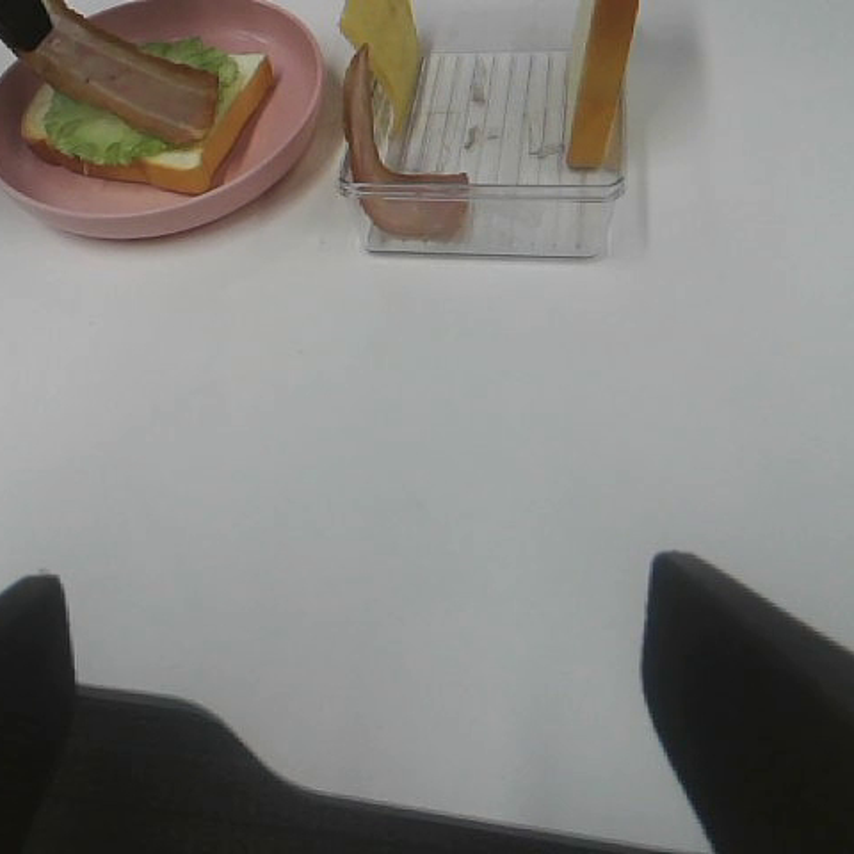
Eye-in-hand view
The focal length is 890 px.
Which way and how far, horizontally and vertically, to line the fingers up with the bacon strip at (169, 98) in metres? left 0.090; up 0.049
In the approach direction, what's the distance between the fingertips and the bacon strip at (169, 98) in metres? 0.428
